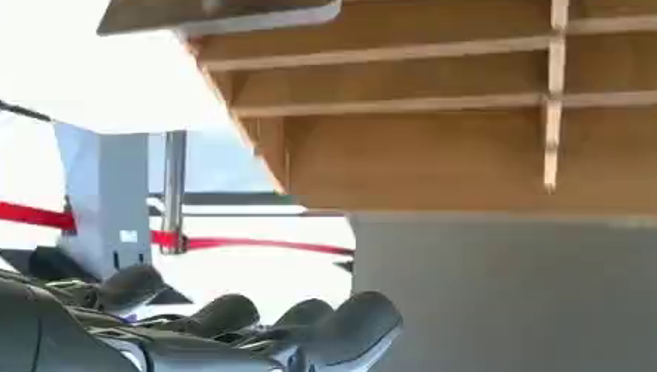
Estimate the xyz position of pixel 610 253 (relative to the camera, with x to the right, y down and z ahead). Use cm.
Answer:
(14.6, 3.5, 36.2)

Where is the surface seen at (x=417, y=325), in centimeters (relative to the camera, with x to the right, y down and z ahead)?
(4.9, 8.0, 38.3)

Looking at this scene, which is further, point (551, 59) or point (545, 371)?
point (545, 371)

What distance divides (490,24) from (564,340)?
0.762ft

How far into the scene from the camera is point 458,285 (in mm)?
381

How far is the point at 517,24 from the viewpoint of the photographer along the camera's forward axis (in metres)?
0.178

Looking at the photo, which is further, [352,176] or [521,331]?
[521,331]

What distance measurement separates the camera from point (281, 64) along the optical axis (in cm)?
19.3

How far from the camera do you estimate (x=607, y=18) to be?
17.1 centimetres

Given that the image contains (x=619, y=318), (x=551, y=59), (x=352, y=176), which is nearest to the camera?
(x=551, y=59)

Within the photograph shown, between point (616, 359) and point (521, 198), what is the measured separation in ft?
0.517

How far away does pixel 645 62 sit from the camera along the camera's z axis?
0.637ft

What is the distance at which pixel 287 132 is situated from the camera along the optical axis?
0.872 ft

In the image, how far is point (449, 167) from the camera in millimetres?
251

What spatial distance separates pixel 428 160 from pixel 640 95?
8.0 centimetres

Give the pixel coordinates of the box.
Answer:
(645,104)

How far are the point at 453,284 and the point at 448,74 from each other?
0.202 meters

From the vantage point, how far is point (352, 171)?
25.9 cm
